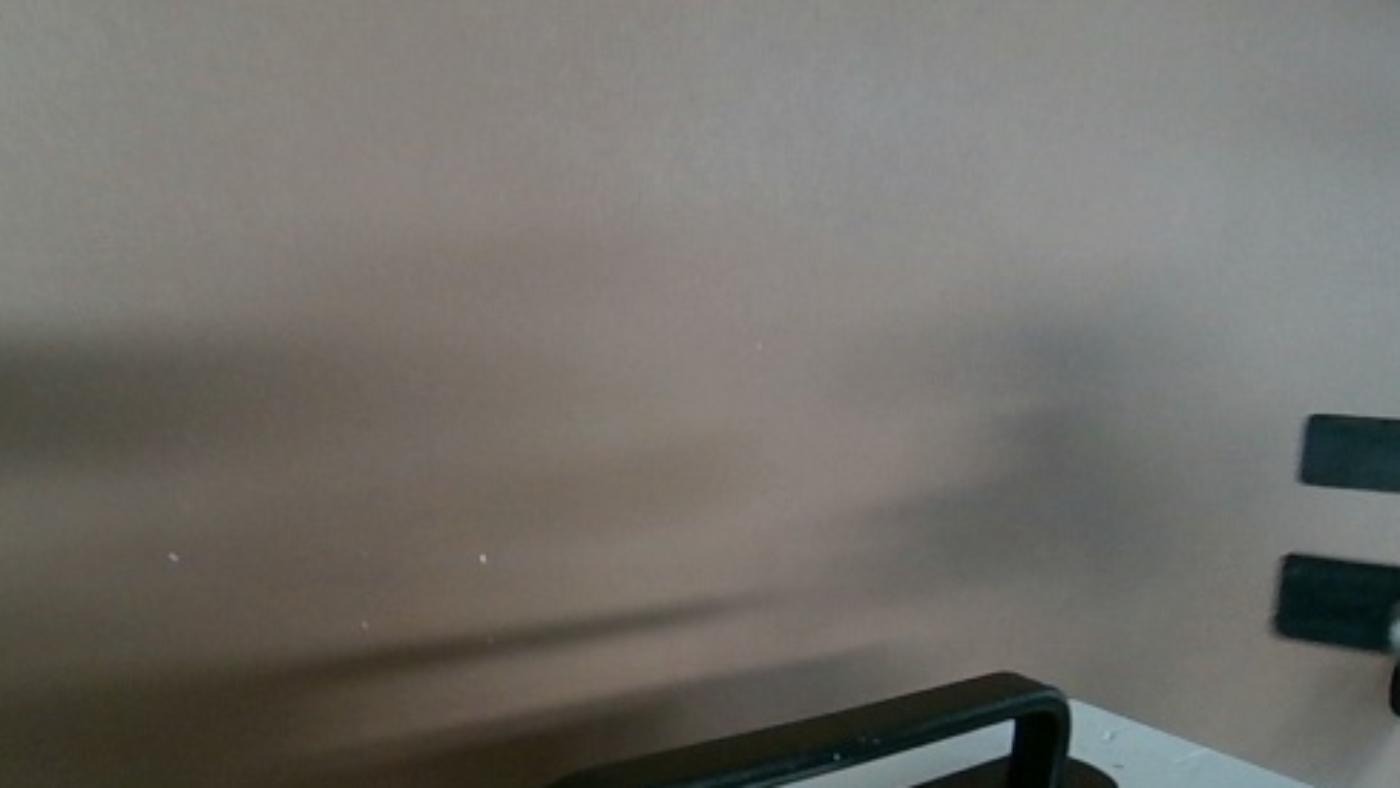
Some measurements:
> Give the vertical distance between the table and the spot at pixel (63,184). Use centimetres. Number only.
0.0
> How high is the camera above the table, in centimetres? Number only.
28.6
